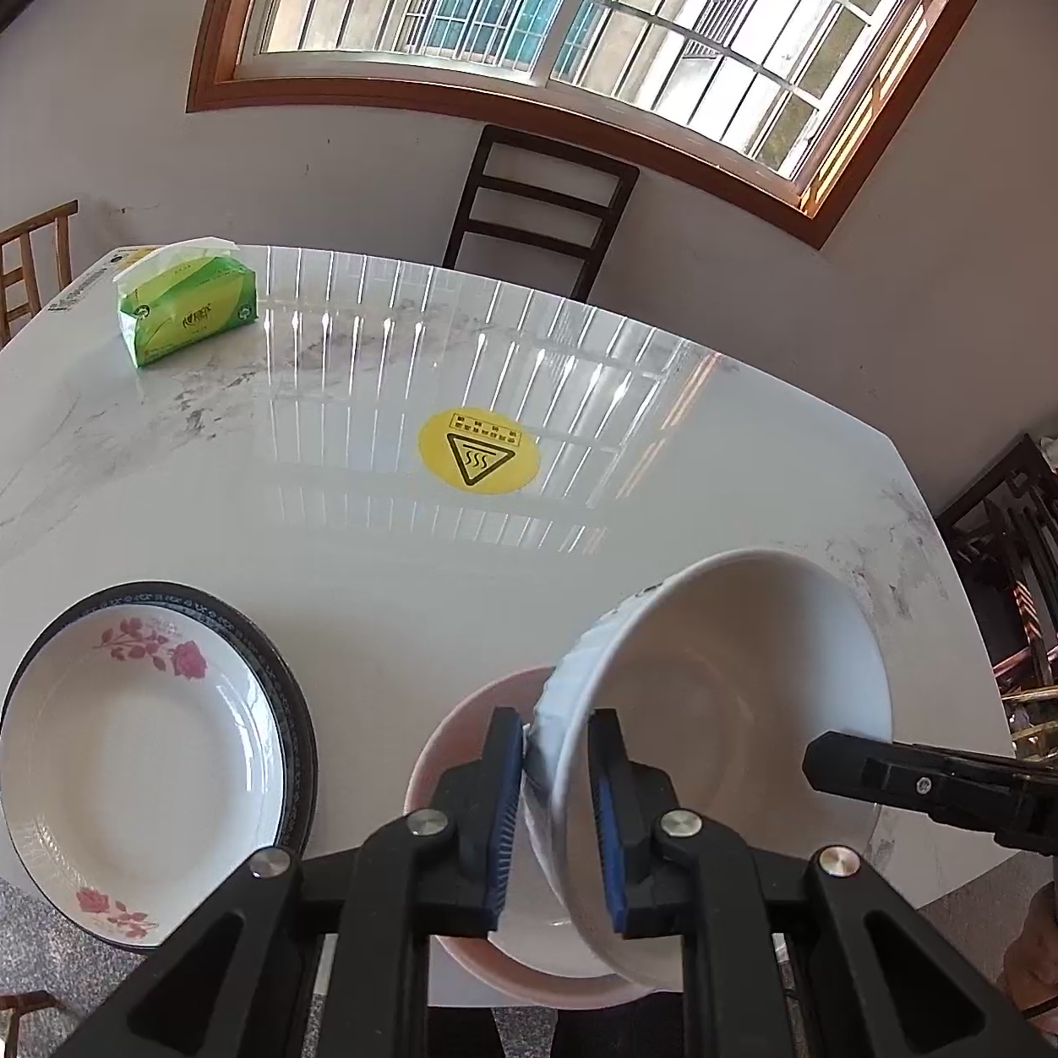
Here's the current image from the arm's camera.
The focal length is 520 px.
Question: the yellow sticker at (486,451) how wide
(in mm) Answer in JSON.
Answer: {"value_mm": 99}

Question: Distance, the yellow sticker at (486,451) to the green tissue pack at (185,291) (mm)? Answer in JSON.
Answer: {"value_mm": 331}

